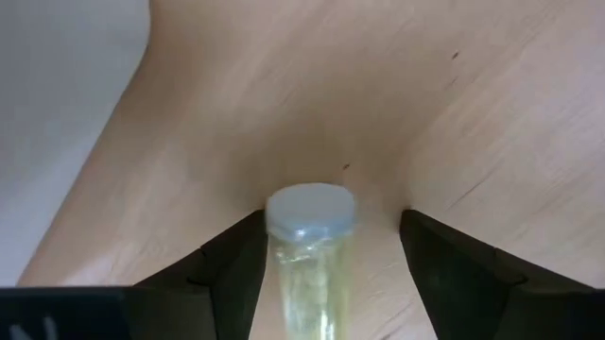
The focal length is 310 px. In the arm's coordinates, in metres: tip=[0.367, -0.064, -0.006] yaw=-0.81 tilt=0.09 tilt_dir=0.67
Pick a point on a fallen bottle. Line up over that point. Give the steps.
Fallen bottle: pixel (309, 247)
Where the gripper would land: (333, 226)
Error right in the image ~ -0.008 m
Error up in the image ~ -0.003 m
Image right, in the arm's axes = (cos(yaw), sin(yaw)) = (cos(-0.81), sin(-0.81)) = (0.689, -0.724)
Image up, in the arm's axes = (-sin(yaw), cos(yaw)) = (0.724, 0.689)
Move = error right * image right + error up * image up = -0.008 * (0.689, -0.724) + (-0.003) * (0.724, 0.689) = (-0.008, 0.004) m
Goal = tip + move = (0.367, -0.064) + (-0.008, 0.004) = (0.359, -0.060) m
Distance to move = sqrt((-0.008)**2 + 0.004**2) = 0.009 m
Lined up already (within 0.02 m)? 0.009 < 0.02, so yes
